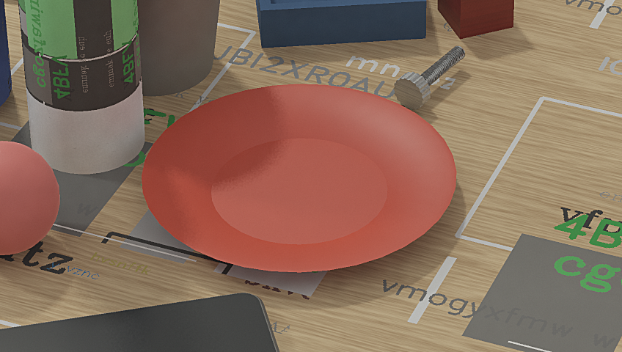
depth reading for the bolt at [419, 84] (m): 1.5
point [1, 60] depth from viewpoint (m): 1.5
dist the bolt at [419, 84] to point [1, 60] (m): 0.2
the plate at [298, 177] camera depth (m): 1.4
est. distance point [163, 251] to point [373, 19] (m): 0.2
